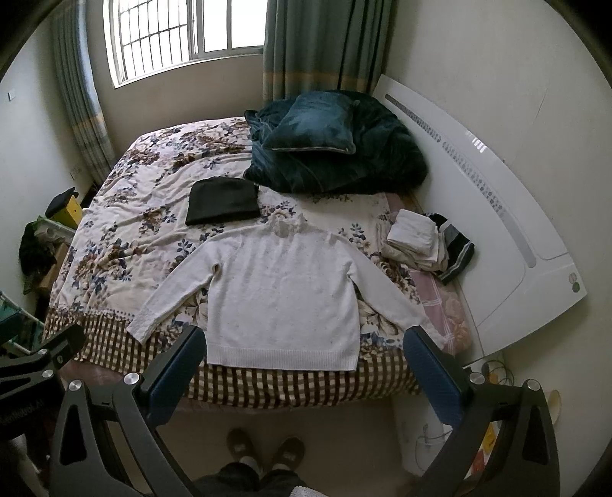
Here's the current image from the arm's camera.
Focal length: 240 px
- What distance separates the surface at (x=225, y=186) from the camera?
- around 92.9 centimetres
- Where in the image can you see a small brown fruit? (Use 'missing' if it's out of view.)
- missing
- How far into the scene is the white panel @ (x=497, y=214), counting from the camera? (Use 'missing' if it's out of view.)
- around 56.5 centimetres
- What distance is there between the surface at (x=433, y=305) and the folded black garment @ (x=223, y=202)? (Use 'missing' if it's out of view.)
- around 86.9 centimetres
